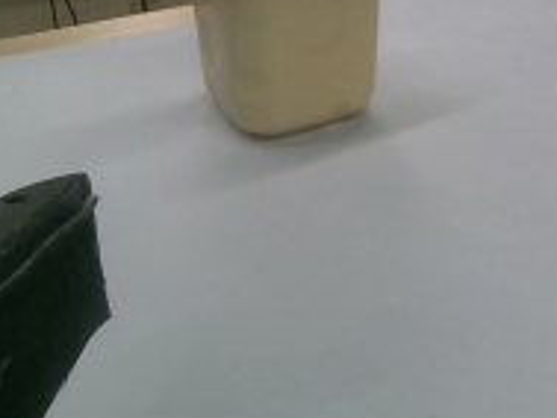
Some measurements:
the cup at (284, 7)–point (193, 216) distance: 0.10 metres
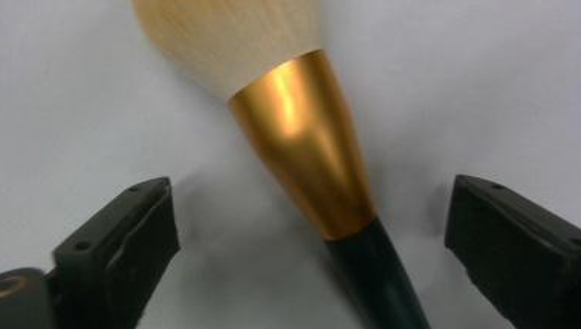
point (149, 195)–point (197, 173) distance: 0.03 metres
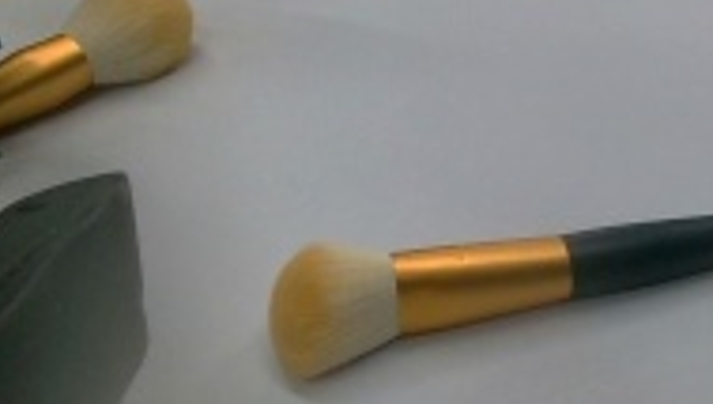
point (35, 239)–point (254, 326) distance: 0.15 metres
